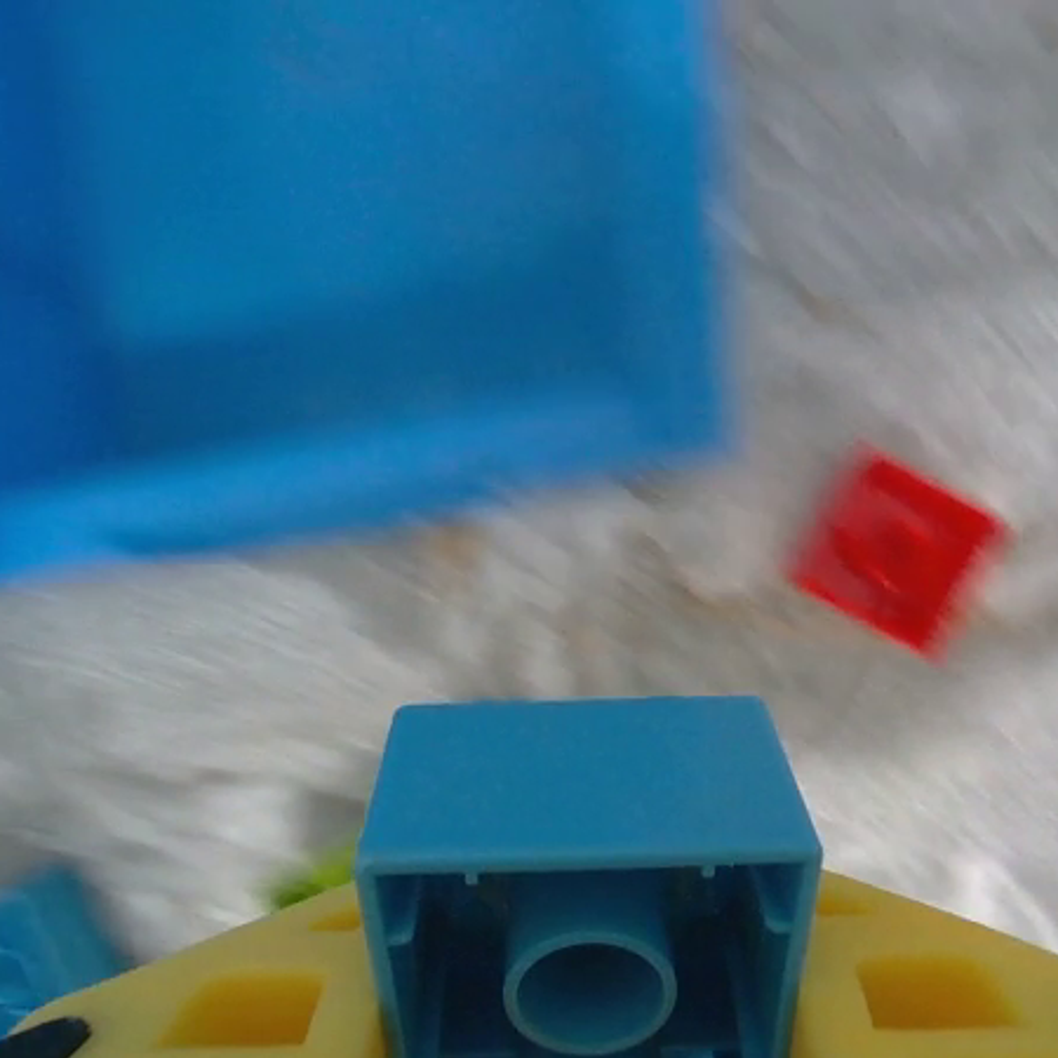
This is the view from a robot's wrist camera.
(1) From what you can see, is the red lego at <896, 546> too wide to fit between fingers opened to 7 centimeters? (Y/N)
Solution: N
(2) Relative position in the image: is the light blue lego at <588, 906> right or left of the red lego at <896, 546>?
Solution: Left
(3) On the screen, which way vertically is the red lego at <896, 546> from the light blue lego at <588, 906>? Up or down?
Solution: Up
